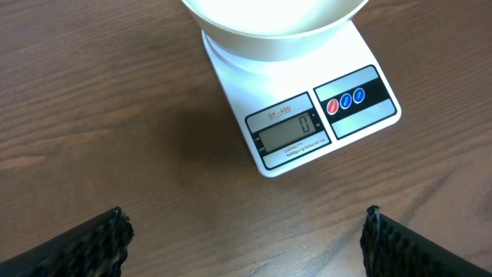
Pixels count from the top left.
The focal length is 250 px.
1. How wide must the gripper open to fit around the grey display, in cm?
2.0 cm
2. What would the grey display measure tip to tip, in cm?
5.1 cm
